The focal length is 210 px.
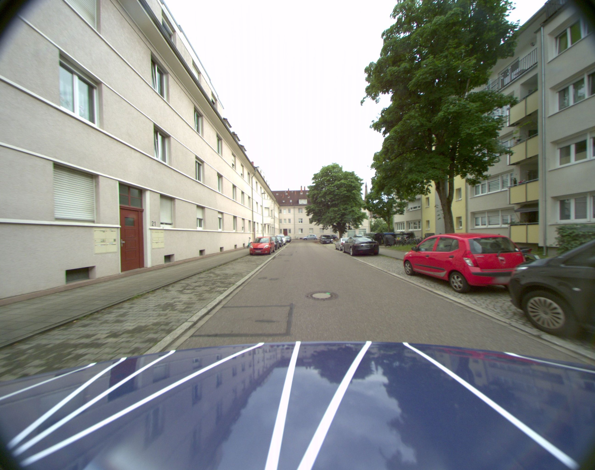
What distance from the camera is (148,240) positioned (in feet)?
28.3

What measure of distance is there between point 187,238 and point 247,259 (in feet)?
14.4

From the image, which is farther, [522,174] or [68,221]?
[522,174]

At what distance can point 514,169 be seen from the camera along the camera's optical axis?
1495 cm

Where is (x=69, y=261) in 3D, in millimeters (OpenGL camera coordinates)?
(-6199, -645, -5649)

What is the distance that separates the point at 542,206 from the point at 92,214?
19.7 metres

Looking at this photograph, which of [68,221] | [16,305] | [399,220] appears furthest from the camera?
[399,220]

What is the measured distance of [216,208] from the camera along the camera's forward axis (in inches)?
617

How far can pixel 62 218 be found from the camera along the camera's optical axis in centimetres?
564

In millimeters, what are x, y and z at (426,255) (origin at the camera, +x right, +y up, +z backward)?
(4081, -578, -6689)

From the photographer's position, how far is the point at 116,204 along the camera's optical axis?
710 centimetres

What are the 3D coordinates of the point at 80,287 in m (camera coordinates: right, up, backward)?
(-6.23, -1.42, -5.96)

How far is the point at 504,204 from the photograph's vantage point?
1571 centimetres

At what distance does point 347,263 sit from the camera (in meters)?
12.2

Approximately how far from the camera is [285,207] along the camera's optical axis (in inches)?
2475

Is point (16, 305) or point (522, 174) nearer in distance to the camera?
point (16, 305)

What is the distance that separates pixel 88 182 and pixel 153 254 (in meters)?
3.50

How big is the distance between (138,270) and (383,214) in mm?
26743

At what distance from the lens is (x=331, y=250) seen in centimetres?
2277

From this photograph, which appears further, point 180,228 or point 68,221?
point 180,228

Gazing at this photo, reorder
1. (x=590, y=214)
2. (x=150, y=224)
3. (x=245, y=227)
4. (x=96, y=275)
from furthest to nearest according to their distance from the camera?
(x=245, y=227) > (x=590, y=214) > (x=150, y=224) > (x=96, y=275)

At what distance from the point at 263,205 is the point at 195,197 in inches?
923

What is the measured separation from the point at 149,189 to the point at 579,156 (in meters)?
19.6
